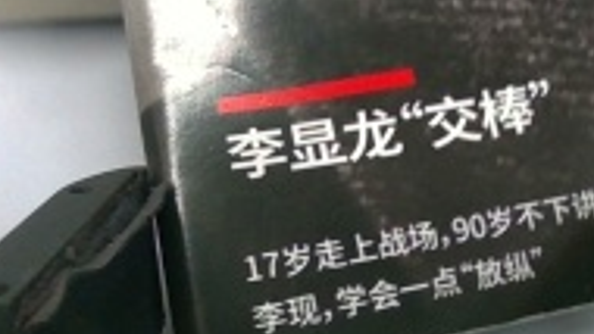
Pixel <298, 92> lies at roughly 8.9 cm from the camera.
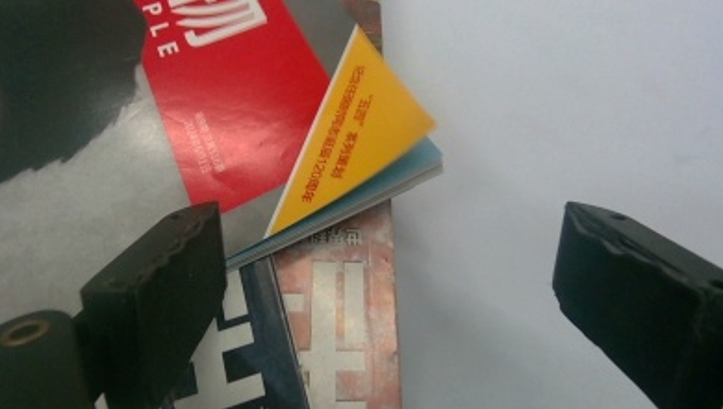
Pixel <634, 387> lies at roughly 13.1 cm from the camera.
